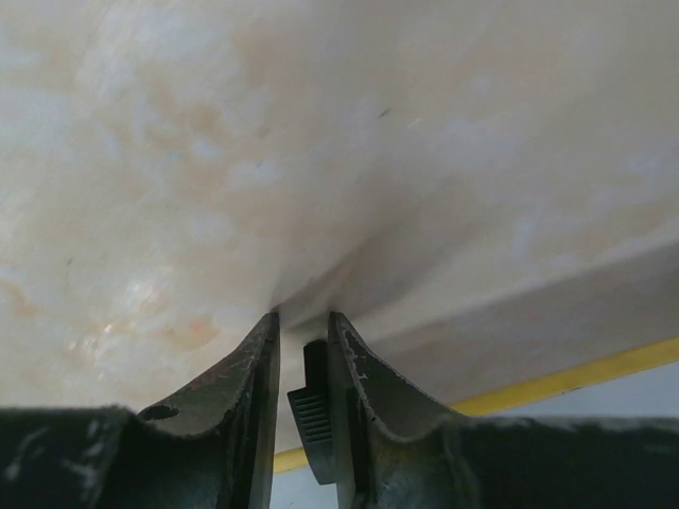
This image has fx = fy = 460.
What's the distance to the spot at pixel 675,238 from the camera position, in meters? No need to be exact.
~0.13 m

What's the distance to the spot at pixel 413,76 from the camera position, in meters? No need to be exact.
~0.10 m

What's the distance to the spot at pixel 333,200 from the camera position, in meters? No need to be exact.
~0.12 m

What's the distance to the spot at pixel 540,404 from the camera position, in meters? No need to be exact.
~0.18 m

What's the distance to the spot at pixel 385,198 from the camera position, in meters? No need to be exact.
~0.12 m

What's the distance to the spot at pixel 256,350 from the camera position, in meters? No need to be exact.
~0.11 m

